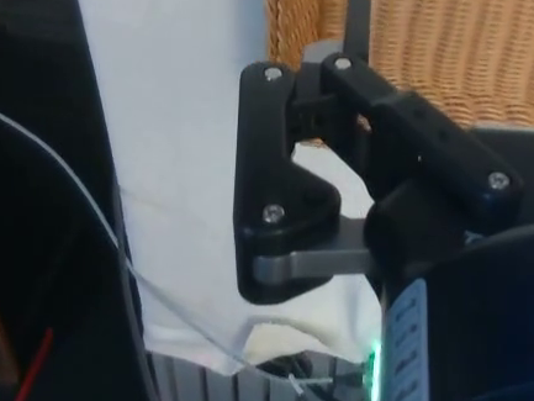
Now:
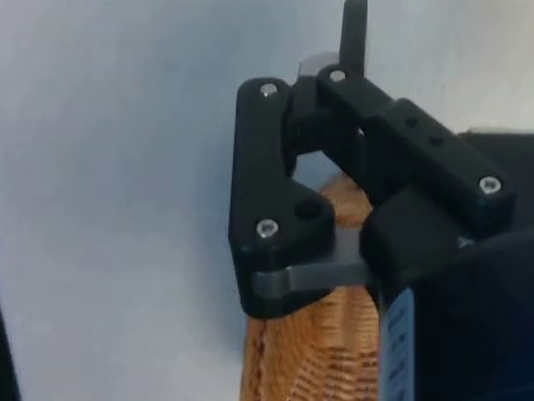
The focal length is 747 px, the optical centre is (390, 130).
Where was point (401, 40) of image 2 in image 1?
out of view
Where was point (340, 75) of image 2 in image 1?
moved
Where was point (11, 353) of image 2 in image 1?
[101, 104]
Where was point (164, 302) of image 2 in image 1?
[211, 50]
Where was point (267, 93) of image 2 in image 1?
moved
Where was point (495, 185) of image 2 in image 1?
moved
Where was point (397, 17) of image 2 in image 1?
out of view
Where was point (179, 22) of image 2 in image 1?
out of view
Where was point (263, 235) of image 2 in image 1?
moved
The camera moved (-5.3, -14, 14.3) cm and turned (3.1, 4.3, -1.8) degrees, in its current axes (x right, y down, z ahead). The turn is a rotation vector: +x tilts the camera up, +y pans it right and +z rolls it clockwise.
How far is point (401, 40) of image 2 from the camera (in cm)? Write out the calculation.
In image 1: out of view, so can't triangulate
Estimated depth ≈ 33.4 cm
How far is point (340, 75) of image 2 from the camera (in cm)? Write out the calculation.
In image 1: it moved, so can't triangulate
Estimated depth ≈ 17.7 cm
